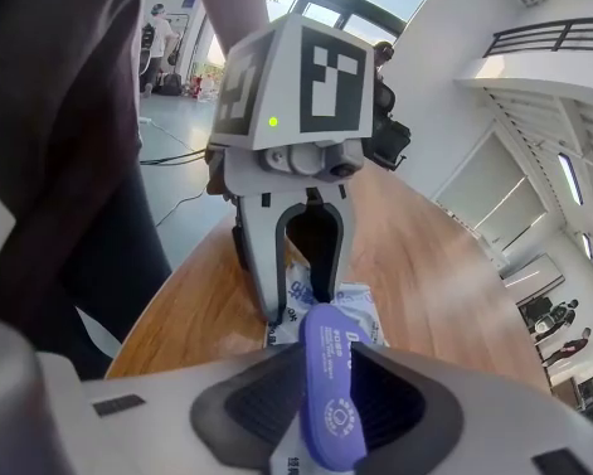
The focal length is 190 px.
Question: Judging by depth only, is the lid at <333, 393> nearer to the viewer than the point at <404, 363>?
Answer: no

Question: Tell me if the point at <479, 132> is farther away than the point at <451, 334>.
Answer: yes

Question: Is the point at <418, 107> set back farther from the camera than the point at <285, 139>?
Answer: yes

